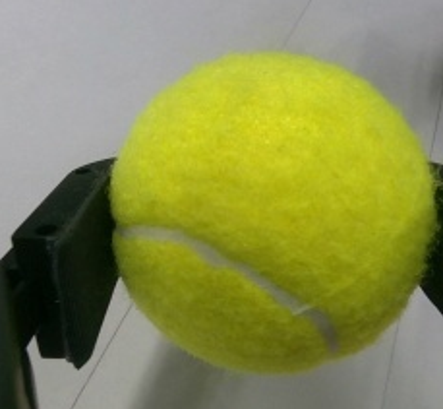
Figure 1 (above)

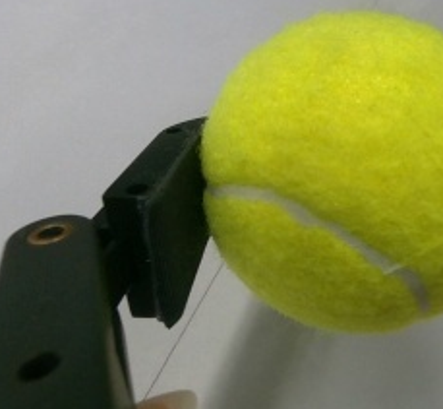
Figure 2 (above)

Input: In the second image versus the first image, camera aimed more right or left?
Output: Left
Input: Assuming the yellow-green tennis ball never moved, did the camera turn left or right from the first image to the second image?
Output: Left
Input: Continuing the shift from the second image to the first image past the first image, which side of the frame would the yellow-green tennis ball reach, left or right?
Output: Left
